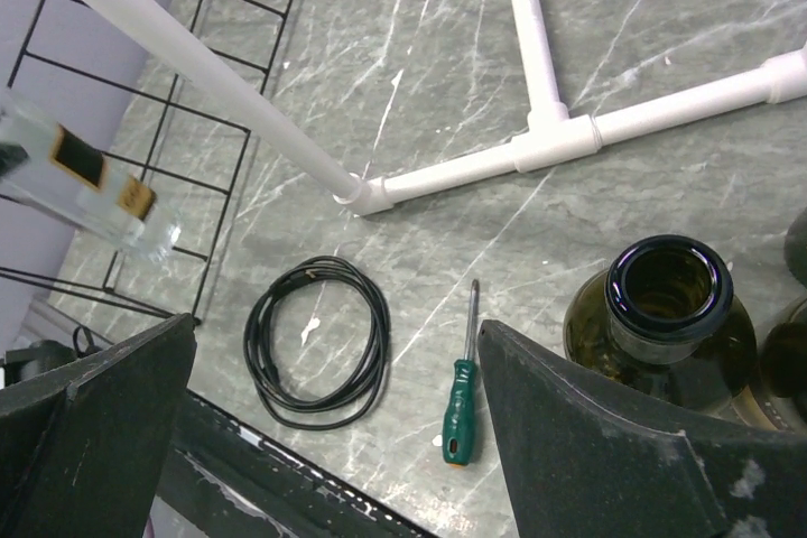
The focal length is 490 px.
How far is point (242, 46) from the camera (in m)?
0.700
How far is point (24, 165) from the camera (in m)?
0.363
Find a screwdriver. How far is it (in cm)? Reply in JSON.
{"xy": [461, 409], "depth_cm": 40.2}
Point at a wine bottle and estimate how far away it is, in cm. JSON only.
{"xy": [778, 404], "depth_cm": 19.6}
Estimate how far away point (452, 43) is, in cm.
52.6
